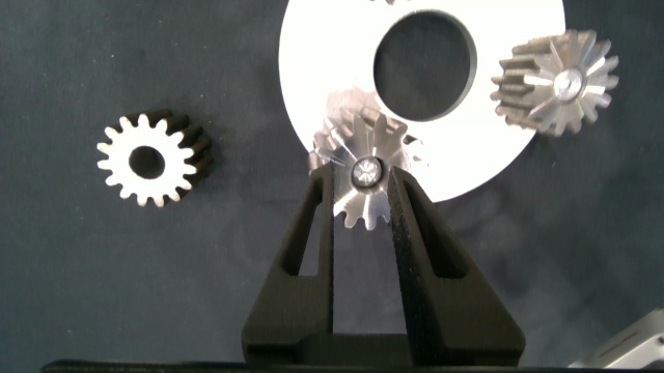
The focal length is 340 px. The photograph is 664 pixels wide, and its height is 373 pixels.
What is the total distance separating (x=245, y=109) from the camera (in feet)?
0.546

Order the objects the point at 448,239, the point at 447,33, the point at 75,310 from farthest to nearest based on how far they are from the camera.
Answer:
the point at 75,310, the point at 447,33, the point at 448,239

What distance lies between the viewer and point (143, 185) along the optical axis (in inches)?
5.89

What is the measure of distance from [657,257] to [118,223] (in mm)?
330

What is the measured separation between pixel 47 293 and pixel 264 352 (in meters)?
0.196

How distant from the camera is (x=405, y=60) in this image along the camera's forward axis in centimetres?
16.5

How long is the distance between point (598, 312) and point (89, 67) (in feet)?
1.100

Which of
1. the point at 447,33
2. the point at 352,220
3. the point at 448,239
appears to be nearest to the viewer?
the point at 448,239

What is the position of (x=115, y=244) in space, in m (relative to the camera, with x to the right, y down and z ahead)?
(-0.118, 0.032, 0.183)

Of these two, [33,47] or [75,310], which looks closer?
[33,47]

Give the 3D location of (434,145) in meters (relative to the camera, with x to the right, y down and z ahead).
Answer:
(0.054, -0.022, 0.176)

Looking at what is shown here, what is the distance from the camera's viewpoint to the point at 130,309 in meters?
0.196

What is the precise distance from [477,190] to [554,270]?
0.083 metres

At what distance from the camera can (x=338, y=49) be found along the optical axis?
158 mm

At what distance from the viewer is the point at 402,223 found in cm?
9.9

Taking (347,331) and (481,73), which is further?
(347,331)

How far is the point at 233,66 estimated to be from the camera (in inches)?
6.29

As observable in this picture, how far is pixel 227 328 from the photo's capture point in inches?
8.11

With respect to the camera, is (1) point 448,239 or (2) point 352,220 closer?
(1) point 448,239

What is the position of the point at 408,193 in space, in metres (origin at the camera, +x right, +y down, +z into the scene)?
(0.024, 0.002, 0.106)

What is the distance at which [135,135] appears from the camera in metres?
0.142

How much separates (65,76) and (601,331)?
1.172 ft

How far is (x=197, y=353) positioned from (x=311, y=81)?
17.9cm
